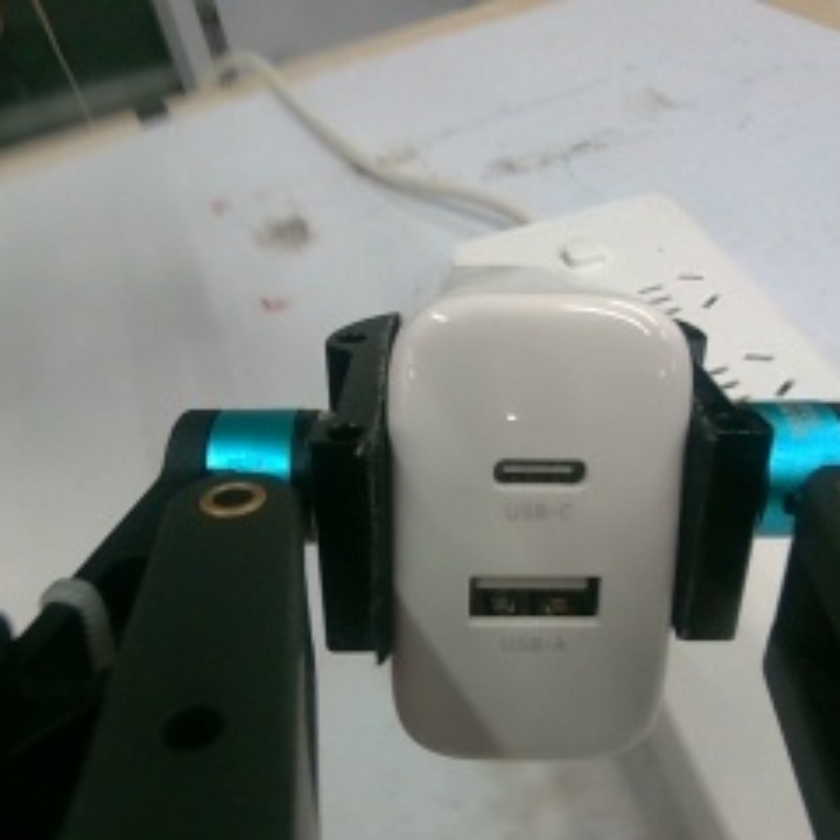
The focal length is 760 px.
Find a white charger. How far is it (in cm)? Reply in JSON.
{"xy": [537, 390], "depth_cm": 6.4}
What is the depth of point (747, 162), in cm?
34.8
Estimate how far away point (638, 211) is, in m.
0.278
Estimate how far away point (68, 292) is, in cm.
35.2
